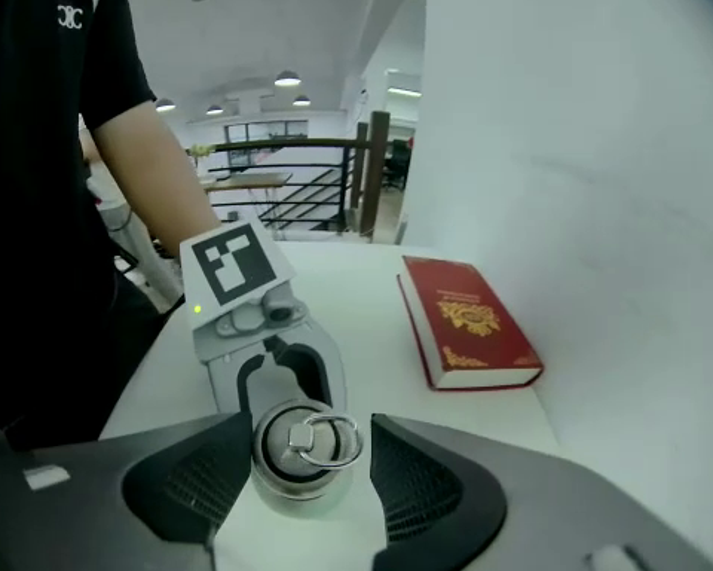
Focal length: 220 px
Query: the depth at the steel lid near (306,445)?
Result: 0.088m
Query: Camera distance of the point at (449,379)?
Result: 0.264m
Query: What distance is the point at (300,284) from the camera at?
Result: 0.432m
